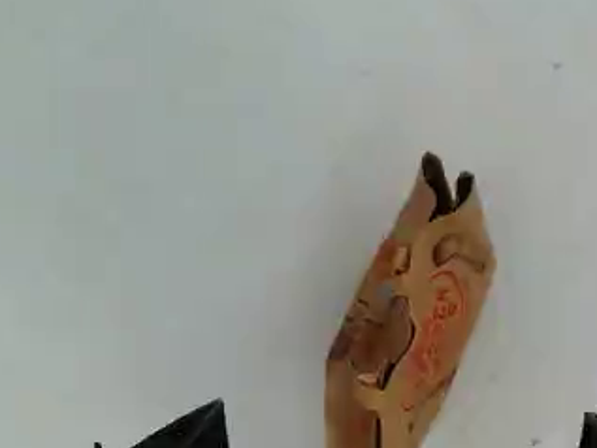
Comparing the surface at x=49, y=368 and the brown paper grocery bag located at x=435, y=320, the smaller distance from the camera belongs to the brown paper grocery bag located at x=435, y=320.
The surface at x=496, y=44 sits 0.78 meters from the camera.
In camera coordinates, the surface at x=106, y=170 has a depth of 0.89 meters.
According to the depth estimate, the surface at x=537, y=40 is 0.77 meters from the camera.
